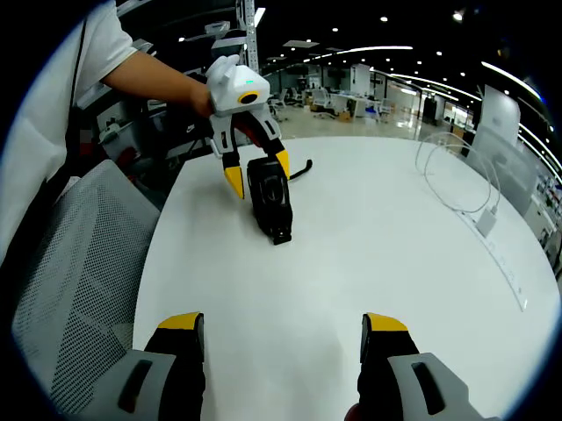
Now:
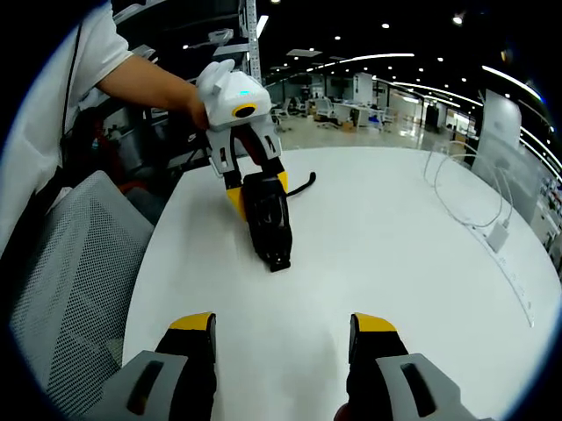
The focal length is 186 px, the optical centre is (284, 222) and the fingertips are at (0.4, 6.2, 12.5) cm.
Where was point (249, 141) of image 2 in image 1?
[249, 127]
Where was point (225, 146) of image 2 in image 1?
[226, 130]
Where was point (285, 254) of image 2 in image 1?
[287, 228]
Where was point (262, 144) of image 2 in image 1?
[263, 127]
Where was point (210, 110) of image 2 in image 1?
[217, 97]
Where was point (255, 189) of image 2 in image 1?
[258, 173]
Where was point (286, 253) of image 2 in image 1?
[288, 227]
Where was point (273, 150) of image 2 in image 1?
[273, 132]
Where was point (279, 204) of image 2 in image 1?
[281, 184]
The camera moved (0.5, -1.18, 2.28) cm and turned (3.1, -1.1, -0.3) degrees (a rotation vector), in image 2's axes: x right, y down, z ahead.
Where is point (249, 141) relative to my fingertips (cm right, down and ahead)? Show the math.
Same point in image 1: (249, 127)
Lens distortion: too large to triangulate
Estimated depth ≈ 24.3 cm
Right of the camera ≈ -4.9 cm
Down from the camera ≈ -11.6 cm
From the fingertips = (right, down, depth) − fingertips = (-4.9, -11.6, 24.3) − (0.4, 6.2, 12.5) = (-5.3, -17.8, 11.8) cm
Between the fingers? no
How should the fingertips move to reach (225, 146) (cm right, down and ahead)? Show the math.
Same point in image 1: (226, 130)
Lens distortion: too large to triangulate
Estimated depth ≈ 21.9 cm
Right of the camera ≈ -7.7 cm
Down from the camera ≈ -10.0 cm
From the fingertips = (right, down, depth) − fingertips = (-7.7, -10.0, 21.9) − (0.4, 6.2, 12.5) = (-8.1, -16.2, 9.4) cm
Between the fingers? no
